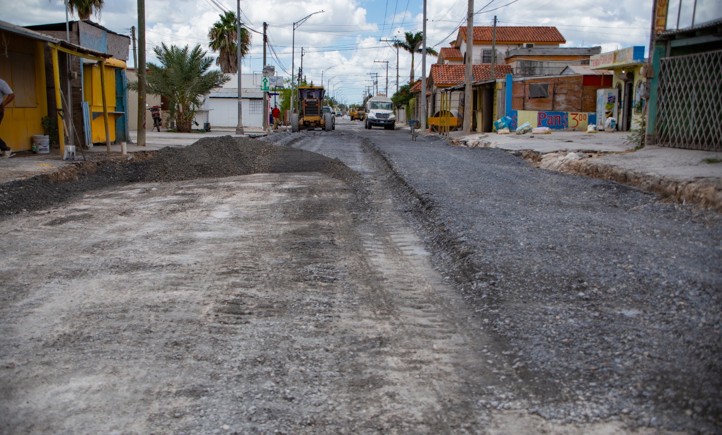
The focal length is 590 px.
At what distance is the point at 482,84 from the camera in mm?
33812

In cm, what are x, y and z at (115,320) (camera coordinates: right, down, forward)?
(-170, 71, 409)

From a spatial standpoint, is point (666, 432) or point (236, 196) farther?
point (236, 196)

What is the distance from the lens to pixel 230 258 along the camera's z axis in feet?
18.9

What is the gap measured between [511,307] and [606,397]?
1.29 m

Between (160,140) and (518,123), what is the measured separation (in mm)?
17400

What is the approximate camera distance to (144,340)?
3773 mm

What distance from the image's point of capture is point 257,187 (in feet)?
35.5

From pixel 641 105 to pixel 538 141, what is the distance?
239 inches

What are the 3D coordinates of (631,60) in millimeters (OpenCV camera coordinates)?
(11282, -6558, 24719)

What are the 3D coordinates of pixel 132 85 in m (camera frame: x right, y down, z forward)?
(-11.53, -6.67, 29.95)

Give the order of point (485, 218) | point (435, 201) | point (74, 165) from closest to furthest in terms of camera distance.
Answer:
point (485, 218) < point (435, 201) < point (74, 165)

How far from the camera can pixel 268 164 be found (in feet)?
48.2

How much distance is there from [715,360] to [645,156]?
9.81 metres

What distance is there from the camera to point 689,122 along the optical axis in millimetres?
12422

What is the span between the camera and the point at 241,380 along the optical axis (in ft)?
10.7

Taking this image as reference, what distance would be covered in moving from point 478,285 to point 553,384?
168 centimetres

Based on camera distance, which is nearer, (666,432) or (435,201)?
(666,432)

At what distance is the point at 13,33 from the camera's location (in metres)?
12.3

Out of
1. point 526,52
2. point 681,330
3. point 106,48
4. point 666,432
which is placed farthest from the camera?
point 526,52

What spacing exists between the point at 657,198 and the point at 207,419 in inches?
309

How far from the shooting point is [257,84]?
55438 millimetres

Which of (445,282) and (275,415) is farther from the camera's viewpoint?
(445,282)
